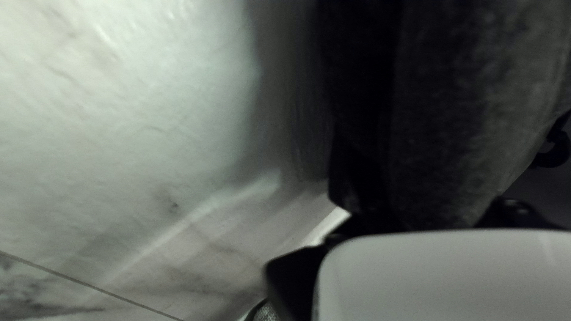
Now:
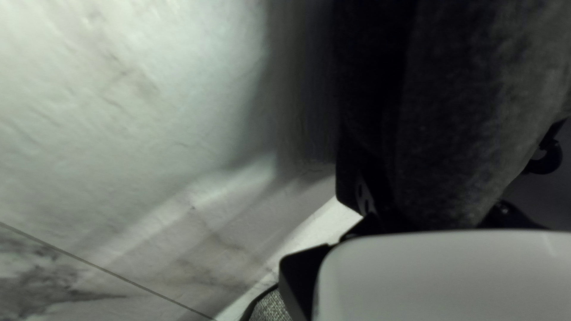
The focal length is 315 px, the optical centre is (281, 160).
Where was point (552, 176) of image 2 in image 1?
[560, 169]
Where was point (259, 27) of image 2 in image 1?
out of view
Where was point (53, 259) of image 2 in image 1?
[6, 269]
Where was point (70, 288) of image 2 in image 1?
[33, 302]
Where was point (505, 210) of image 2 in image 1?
on the gripper
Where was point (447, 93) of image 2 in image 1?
moved
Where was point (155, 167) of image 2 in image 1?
[124, 156]
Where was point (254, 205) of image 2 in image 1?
[247, 202]
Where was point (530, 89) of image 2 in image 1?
moved
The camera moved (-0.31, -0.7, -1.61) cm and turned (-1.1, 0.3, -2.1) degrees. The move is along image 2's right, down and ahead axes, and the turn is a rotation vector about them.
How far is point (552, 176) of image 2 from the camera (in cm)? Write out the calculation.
Match in image 1: (560, 169)
Lens distortion: small
Without the rotation = (560, 169) rotated by (1.1, -0.3, 2.1) degrees = (556, 173)
Disparity in x = 556 - 552 = 4 px, too small to triangulate
Depth by eye ≈ 67.9 cm
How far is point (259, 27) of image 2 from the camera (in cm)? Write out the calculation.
Match in image 1: out of view, so can't triangulate
Depth by eye ≈ 10.1 cm
